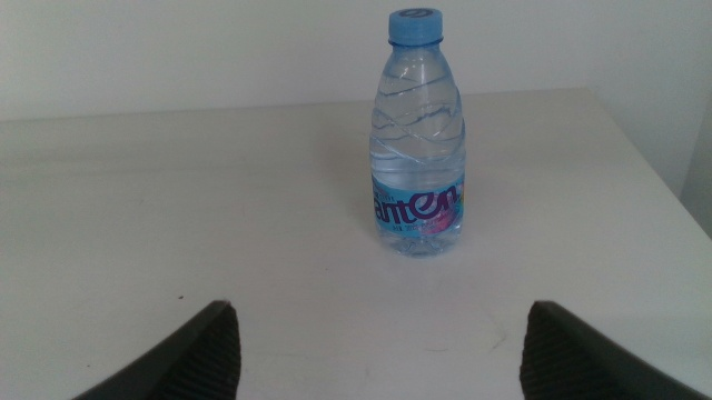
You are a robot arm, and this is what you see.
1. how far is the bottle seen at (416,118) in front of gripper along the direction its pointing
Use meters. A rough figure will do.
0.20m
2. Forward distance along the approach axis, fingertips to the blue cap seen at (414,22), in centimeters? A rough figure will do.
20cm
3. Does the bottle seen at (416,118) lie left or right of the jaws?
Right
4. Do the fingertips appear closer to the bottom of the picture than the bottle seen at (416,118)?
Yes
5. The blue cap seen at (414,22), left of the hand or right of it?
Right
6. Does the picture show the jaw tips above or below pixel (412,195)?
Below
